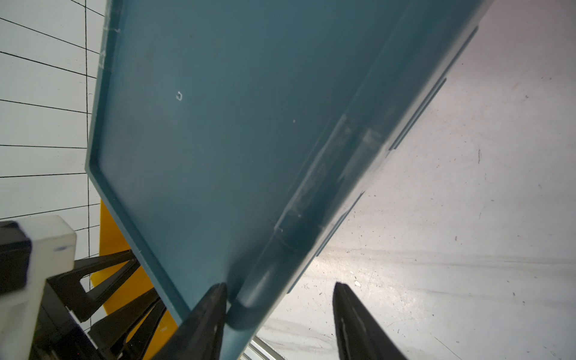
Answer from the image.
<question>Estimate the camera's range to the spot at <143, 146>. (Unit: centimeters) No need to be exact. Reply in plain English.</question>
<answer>The distance between the lens and the spot at <143, 146> is 12 cm.</answer>
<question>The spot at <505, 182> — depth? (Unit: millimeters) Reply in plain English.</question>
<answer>The spot at <505, 182> sits 203 mm from the camera.</answer>
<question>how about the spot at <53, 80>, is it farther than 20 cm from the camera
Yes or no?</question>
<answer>yes</answer>
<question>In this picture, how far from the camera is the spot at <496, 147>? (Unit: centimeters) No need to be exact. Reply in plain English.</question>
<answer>From the viewpoint of this photo, the spot at <496, 147> is 20 cm away.</answer>
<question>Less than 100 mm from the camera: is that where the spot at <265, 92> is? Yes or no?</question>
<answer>yes</answer>
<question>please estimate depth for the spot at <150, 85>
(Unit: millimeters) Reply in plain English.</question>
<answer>Looking through the camera, the spot at <150, 85> is about 115 mm away.</answer>
